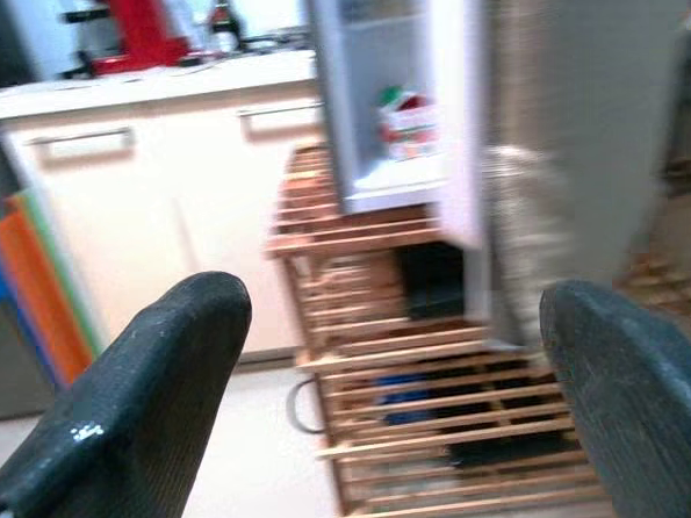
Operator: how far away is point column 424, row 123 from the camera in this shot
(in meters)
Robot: 0.644 m from the camera.
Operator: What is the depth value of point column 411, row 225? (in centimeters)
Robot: Around 57.9 cm.
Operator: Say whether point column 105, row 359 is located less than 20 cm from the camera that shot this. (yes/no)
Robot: yes
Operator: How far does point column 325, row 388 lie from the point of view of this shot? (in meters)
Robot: Depth: 0.714 m.
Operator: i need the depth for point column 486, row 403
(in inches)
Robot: Point column 486, row 403 sits about 32.4 in away.
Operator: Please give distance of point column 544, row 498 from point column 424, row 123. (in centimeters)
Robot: Somewhere around 71.6 cm.
